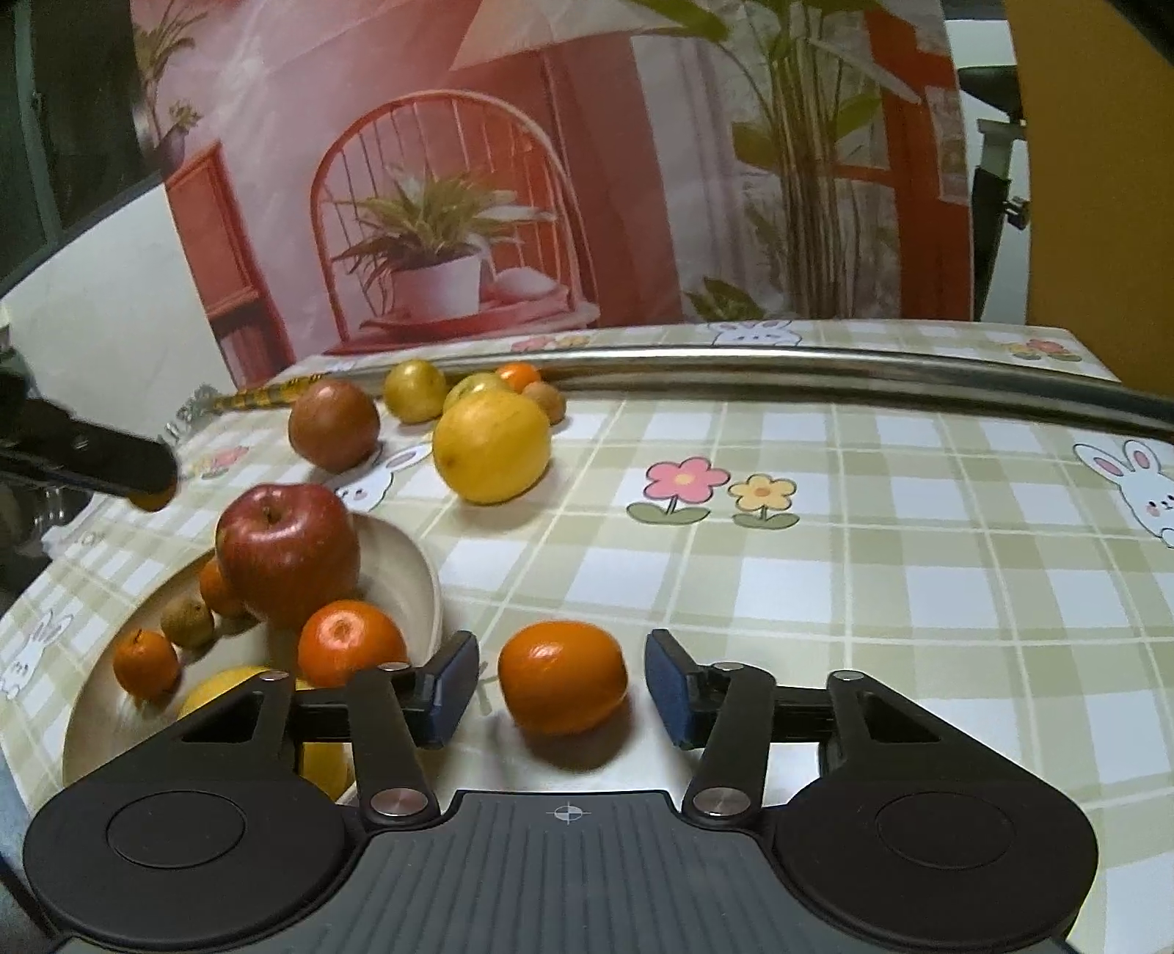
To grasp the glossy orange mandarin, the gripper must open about 3 centimetres.
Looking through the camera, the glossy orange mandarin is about 13 centimetres away.
